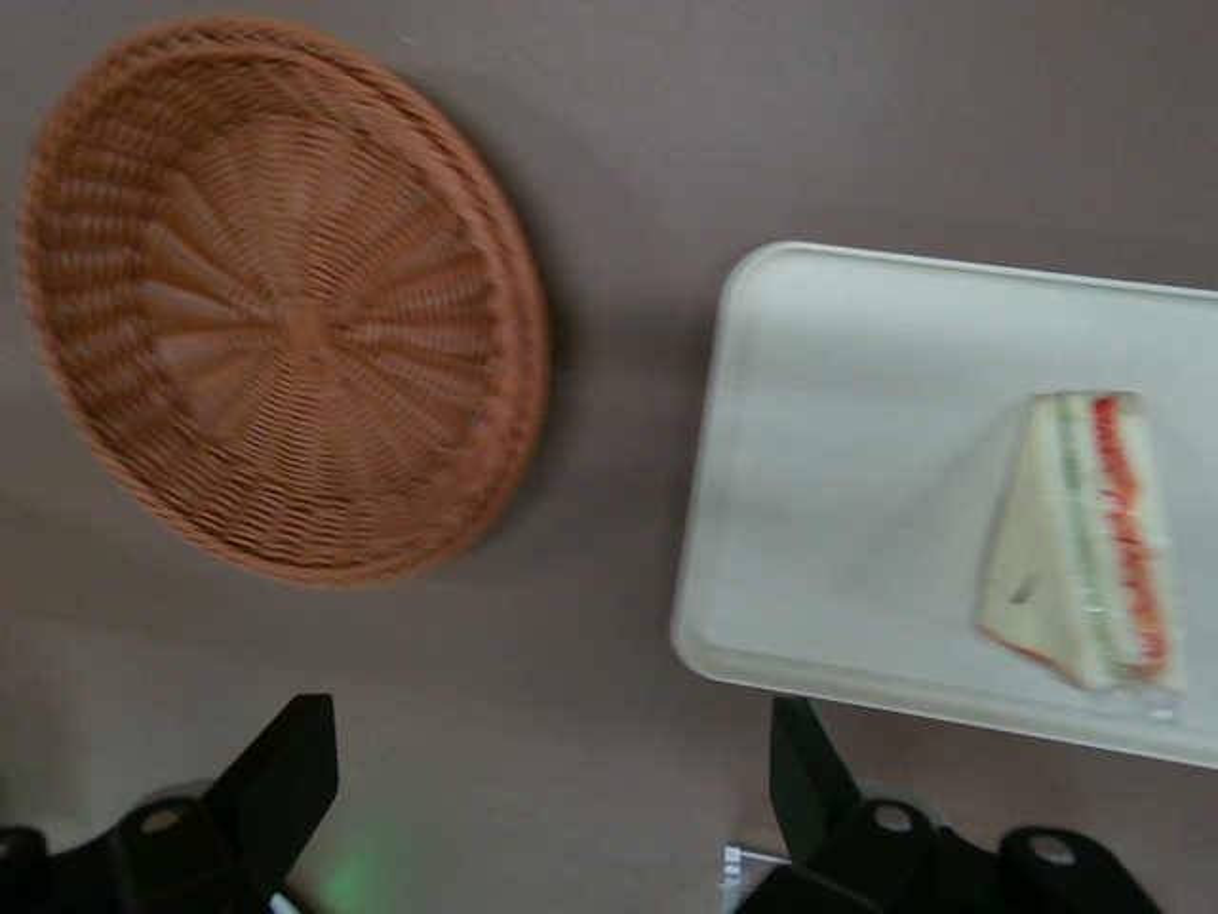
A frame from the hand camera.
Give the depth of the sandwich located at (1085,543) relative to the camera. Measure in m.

0.339

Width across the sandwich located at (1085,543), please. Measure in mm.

90

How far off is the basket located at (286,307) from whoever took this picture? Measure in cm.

42.3

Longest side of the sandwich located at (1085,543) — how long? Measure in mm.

144

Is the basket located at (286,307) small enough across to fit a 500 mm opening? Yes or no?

yes

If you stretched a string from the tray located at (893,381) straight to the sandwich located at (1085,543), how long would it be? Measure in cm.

11.8

